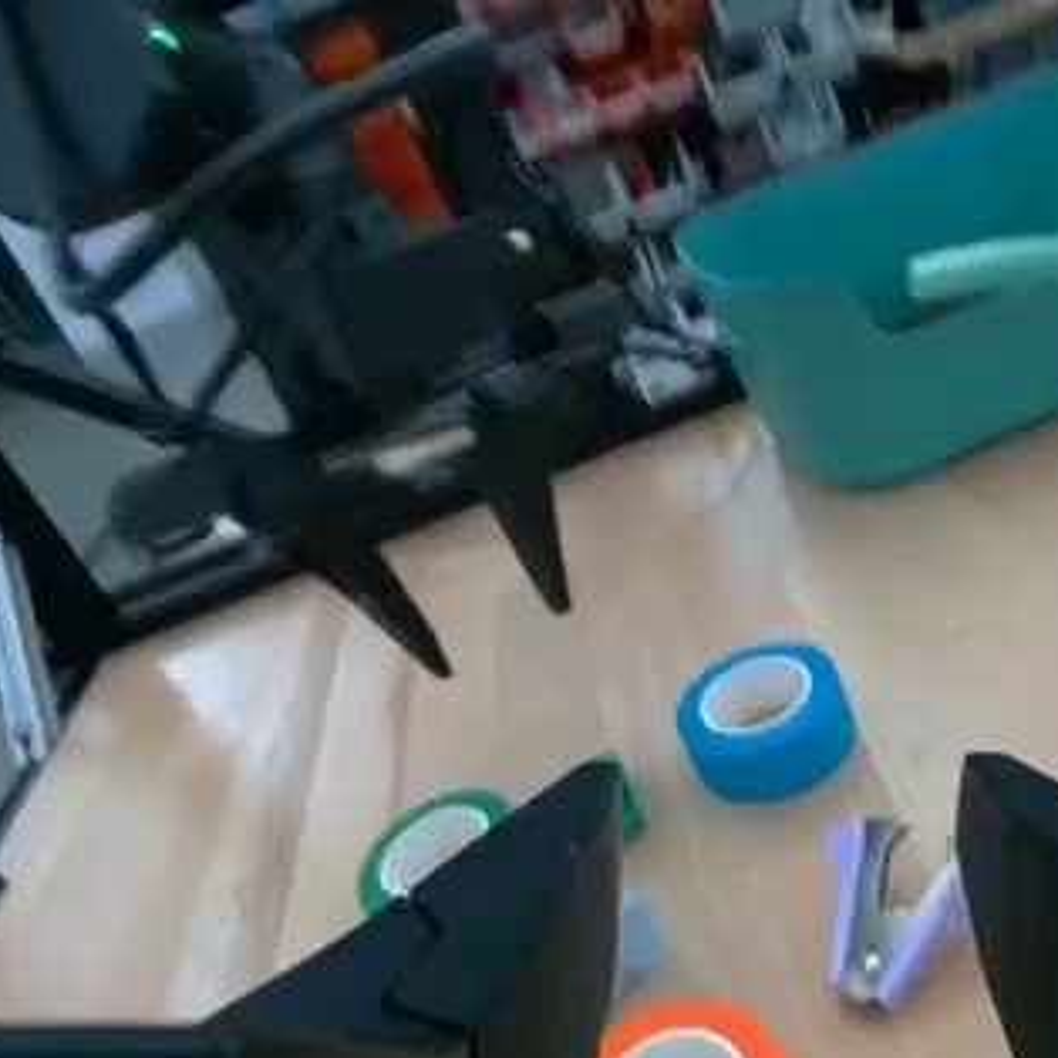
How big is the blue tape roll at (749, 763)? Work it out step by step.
Actual span: about 6.0 cm
Opposite edges: (685, 750), (845, 696)
Span in pixels = sqrt((845 - 685)^2 + (750 - 696)^2) = 169 px
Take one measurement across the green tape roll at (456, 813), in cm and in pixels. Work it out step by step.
Actual span: about 5.7 cm
Opposite edges: (357, 889), (487, 792)
Span in pixels = sqrt((487 - 357)^2 + (889 - 792)^2) = 162 px
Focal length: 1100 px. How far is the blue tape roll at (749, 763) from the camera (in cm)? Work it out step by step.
Depth = focal length * actual span / span in pixels = 1100 * 6.0 / 169 = 39.1 cm
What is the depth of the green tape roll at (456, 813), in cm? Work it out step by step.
Depth = focal length * actual span / span in pixels = 1100 * 5.7 / 162 = 38.7 cm
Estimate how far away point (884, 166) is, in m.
0.632
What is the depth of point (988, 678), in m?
0.403
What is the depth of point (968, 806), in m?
0.103
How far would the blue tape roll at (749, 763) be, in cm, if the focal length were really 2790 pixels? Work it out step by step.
Depth = focal length * actual span / span in pixels = 2790 * 6.0 / 169 = 99.1 cm
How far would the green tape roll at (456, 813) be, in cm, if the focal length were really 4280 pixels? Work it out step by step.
Depth = focal length * actual span / span in pixels = 4280 * 5.7 / 162 = 150.6 cm
